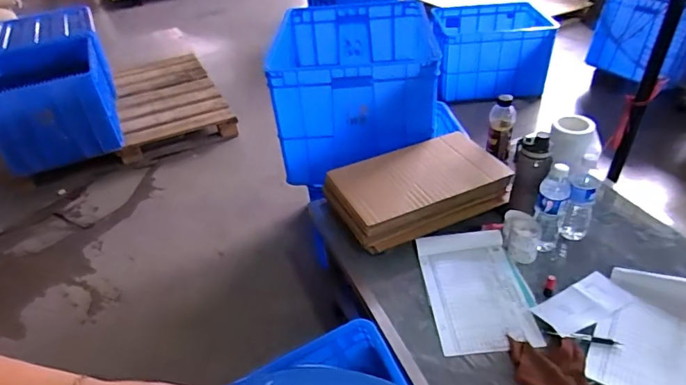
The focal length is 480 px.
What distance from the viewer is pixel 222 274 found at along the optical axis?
1.715 metres

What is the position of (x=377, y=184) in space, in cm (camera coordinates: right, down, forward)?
(8.3, -1.9, 116.0)

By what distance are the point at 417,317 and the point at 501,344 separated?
16.9cm

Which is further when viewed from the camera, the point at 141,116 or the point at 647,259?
the point at 141,116

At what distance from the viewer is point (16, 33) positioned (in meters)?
2.385

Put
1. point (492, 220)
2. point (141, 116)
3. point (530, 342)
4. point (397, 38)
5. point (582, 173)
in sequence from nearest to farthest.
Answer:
point (530, 342), point (582, 173), point (492, 220), point (397, 38), point (141, 116)

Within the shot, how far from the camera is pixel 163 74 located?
2621 mm

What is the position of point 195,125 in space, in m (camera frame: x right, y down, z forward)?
(-0.709, -0.322, 2.306)

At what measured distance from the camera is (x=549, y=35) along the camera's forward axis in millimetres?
2045

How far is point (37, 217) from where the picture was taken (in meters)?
1.914

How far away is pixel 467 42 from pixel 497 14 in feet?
0.746

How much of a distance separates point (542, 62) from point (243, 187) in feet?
4.671

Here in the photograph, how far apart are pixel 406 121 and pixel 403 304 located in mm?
512

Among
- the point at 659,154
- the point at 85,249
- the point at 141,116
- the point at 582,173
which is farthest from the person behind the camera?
the point at 141,116

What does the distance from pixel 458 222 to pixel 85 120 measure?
160.9 centimetres

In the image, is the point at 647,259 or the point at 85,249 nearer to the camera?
the point at 647,259

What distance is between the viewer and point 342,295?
1.544 meters

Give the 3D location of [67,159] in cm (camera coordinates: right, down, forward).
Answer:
(-113.7, -13.6, 198.3)

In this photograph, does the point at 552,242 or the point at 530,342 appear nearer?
the point at 530,342

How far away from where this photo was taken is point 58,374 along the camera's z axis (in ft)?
1.173

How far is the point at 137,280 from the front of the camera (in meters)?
1.718

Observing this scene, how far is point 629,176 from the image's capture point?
182.7cm

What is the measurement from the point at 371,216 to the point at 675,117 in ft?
5.109
